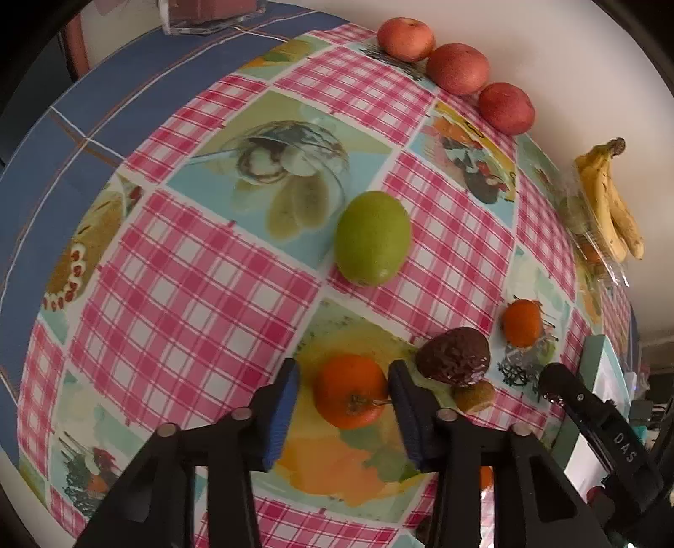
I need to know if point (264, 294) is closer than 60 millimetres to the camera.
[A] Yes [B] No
B
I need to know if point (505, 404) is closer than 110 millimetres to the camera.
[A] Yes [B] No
B
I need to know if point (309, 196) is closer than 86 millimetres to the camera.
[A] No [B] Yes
A
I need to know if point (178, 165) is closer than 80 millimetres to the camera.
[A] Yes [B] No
B
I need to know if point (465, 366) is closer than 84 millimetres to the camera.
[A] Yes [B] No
B
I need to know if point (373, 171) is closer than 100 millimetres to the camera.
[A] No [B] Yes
A
